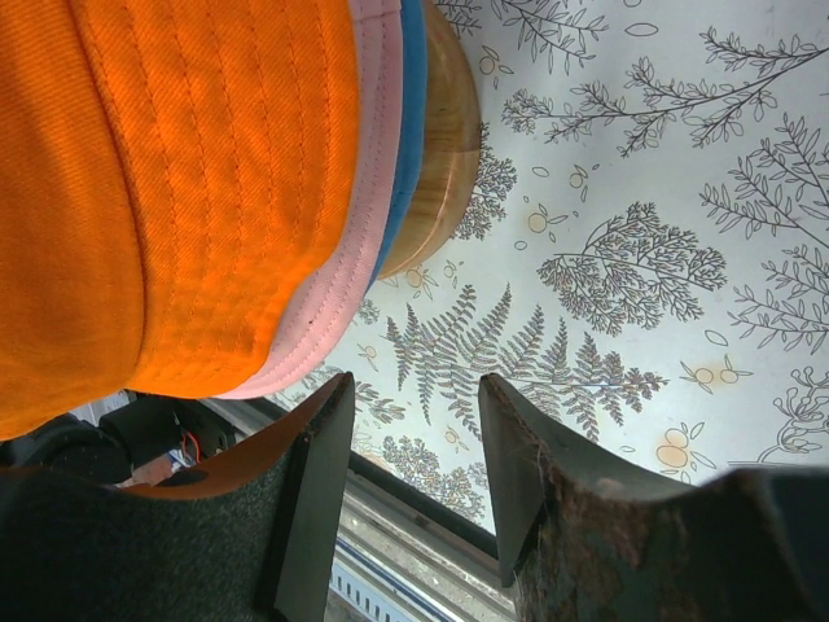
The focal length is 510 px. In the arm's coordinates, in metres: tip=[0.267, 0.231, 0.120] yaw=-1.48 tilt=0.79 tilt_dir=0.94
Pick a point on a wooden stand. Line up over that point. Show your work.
Wooden stand: pixel (454, 115)
Where the gripper would land: (566, 283)
Offset right in the picture ≈ -0.052 m
Offset up in the picture ≈ 0.072 m
Picture right, in the arm's axes = (cos(yaw), sin(yaw)) = (cos(-1.48), sin(-1.48)) = (0.091, -0.996)
Picture up, in the arm's axes = (-sin(yaw), cos(yaw)) = (0.996, 0.091)
Move = offset right × picture right + offset up × picture up = -0.052 × (0.091, -0.996) + 0.072 × (0.996, 0.091) = (0.067, 0.058) m
Goal = tip + move = (0.267, 0.231) + (0.067, 0.058) = (0.334, 0.289) m
Distance to move = √(0.067² + 0.058²) = 0.089 m
Lined up before the move (within 0.02 m)? 0.089 ≥ 0.02, so no
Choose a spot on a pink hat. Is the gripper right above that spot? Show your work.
Pink hat: pixel (324, 305)
Where the gripper would land: (566, 283)
Offset right in the picture ≈ -0.051 m
Offset up in the picture ≈ 0.009 m (measured parallel to the ground, though from here the point appears below the landing spot)
Picture right, in the arm's axes = (cos(yaw), sin(yaw)) = (cos(-1.48), sin(-1.48)) = (0.091, -0.996)
Picture up, in the arm's axes = (-sin(yaw), cos(yaw)) = (0.996, 0.091)
Move = offset right × picture right + offset up × picture up = -0.051 × (0.091, -0.996) + 0.009 × (0.996, 0.091) = (0.004, 0.052) m
Goal = tip + move = (0.267, 0.231) + (0.004, 0.052) = (0.271, 0.283) m
Distance to move = √(0.004² + 0.052²) = 0.052 m
Lined up (within 0.02 m)? 0.052 ≥ 0.02, so no
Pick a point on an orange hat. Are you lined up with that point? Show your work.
Orange hat: pixel (179, 132)
Where the gripper would land: (566, 283)
Offset right in the picture ≈ -0.034 m
Offset up in the picture ≈ 0.069 m
Picture right, in the arm's axes = (cos(yaw), sin(yaw)) = (cos(-1.48), sin(-1.48)) = (0.091, -0.996)
Picture up, in the arm's axes = (-sin(yaw), cos(yaw)) = (0.996, 0.091)
Move = offset right × picture right + offset up × picture up = -0.034 × (0.091, -0.996) + 0.069 × (0.996, 0.091) = (0.066, 0.040) m
Goal = tip + move = (0.267, 0.231) + (0.066, 0.040) = (0.333, 0.271) m
Distance to move = √(0.066² + 0.040²) = 0.077 m
Lined up (within 0.02 m)? 0.077 ≥ 0.02, so no
